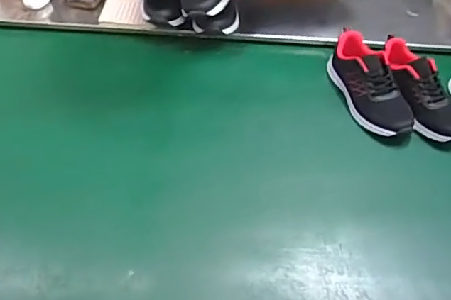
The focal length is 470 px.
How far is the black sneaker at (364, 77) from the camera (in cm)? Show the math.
Edge pixels: (344, 29), (405, 134)
Physical span across the line of sight ~ 24.0 cm
Span in pixels = sqrt((405 - 344)**2 + (134 - 29)**2) = 121 px
Distance = focal length * physical span / span in pixels = 470 * 24.0 / 121 = 93.2 cm
